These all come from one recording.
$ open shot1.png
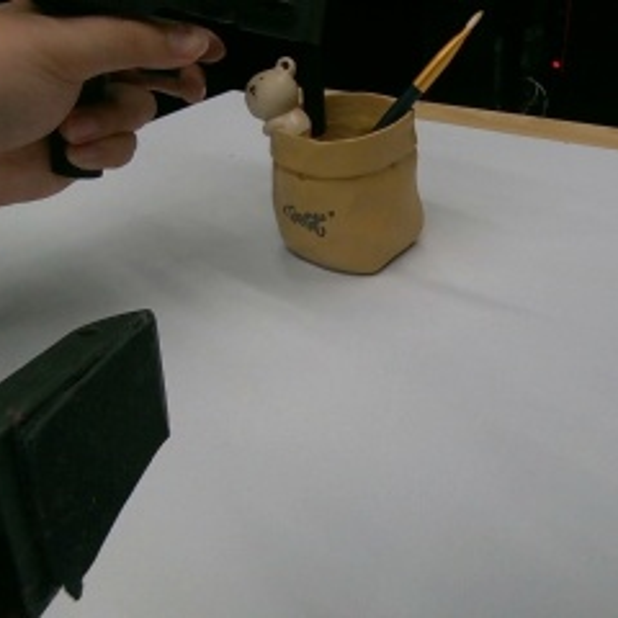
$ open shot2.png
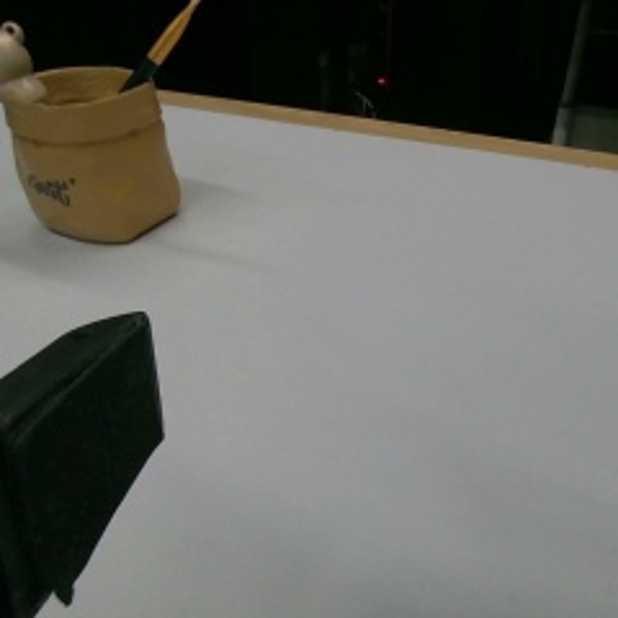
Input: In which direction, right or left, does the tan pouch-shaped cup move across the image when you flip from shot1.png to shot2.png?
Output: left
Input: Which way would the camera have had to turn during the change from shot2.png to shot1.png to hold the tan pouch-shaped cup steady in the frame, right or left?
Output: right
